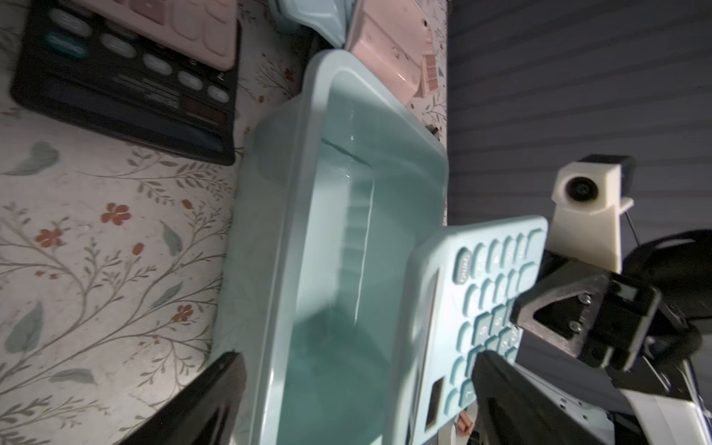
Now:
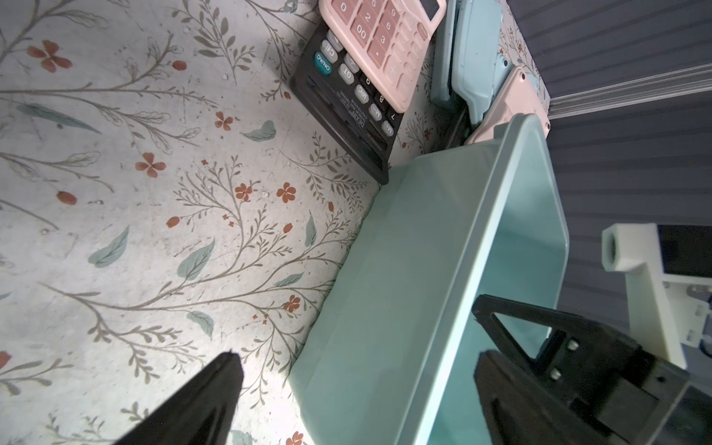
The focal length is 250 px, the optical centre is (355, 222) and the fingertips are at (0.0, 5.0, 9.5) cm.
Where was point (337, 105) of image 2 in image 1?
[122, 94]
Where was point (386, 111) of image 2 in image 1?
[208, 73]
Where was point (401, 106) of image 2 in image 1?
[221, 62]
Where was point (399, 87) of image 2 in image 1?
[208, 39]
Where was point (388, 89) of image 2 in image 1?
[190, 48]
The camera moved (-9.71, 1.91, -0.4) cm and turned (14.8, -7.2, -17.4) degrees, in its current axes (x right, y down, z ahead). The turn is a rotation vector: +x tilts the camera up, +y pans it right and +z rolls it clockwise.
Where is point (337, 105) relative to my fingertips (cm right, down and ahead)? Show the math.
Same point in image 1: (122, 94)
Lens distortion: small
With the camera's turn undone = (122, 94) rotated by (-14.8, 7.2, 17.4) degrees = (225, 128)
Parallax in x = 225 − 337 = -112 px
Pixels from centre = 225 − 355 = -130 px
Depth = (focal length × move right − pixels from centre × move ahead) ÷ parallax = (250 × (-9.71) − (-130) × (-0.4)) ÷ (-112) = (-2427.5 − 52) ÷ (-112) = -2479.5 ÷ (-112) = 22.1 cm
Right of the camera ≈ -1.6 cm
Down from the camera ≈ -9.7 cm
From the fingertips = (right, down, depth) − fingertips = (-1.6, -9.7, 22.1) − (0.0, 5.0, 9.5) = (-1.6, -14.7, 12.6) cm
Would the fingertips close on that exact spot? no
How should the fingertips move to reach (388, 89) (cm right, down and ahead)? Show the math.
Same point in image 1: (190, 48)
Lens distortion: small
With the camera's turn undone = (190, 48) rotated by (-14.8, 7.2, 17.4) degrees = (289, 109)
Parallax in x = 289 − 388 = -99 px
Pixels from centre = 289 − 355 = -66 px
Depth = (focal length × move right − pixels from centre × move ahead) ÷ parallax = (250 × (-9.71) − (-66) × (-0.4)) ÷ (-99) = (-2427.5 − 26.4) ÷ (-99) = -2453.9 ÷ (-99) = 24.8 cm
Right of the camera ≈ 3.3 cm
Down from the camera ≈ -12.3 cm
From the fingertips = (right, down, depth) − fingertips = (3.3, -12.3, 24.8) − (0.0, 5.0, 9.5) = (3.3, -17.3, 15.3) cm
Would the fingertips close on that exact spot? no
